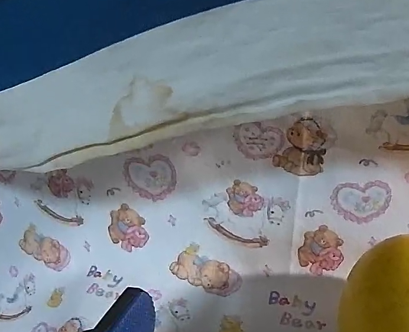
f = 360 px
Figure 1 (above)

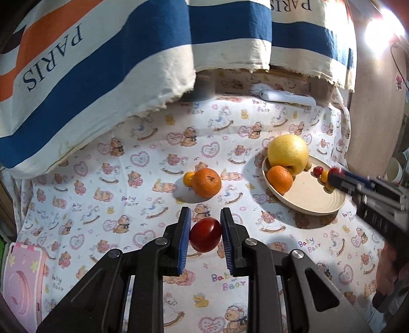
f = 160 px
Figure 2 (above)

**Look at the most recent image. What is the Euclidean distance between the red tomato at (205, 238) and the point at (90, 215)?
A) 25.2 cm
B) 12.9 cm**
A

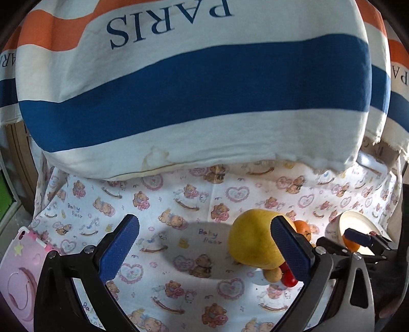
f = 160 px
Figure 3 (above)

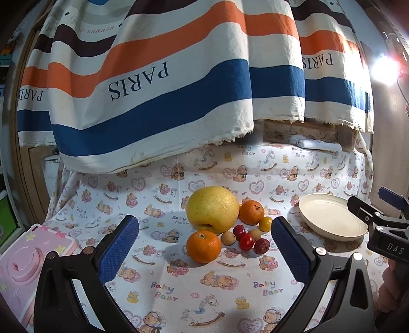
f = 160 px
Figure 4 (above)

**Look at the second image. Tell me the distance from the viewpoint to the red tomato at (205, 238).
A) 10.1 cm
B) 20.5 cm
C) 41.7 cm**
A

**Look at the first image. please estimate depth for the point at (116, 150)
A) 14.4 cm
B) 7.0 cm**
A

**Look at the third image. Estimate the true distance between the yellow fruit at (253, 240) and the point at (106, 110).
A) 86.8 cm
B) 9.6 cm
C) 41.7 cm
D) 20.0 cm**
D

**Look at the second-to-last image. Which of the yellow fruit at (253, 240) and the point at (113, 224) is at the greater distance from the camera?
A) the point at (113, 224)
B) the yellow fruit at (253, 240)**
A

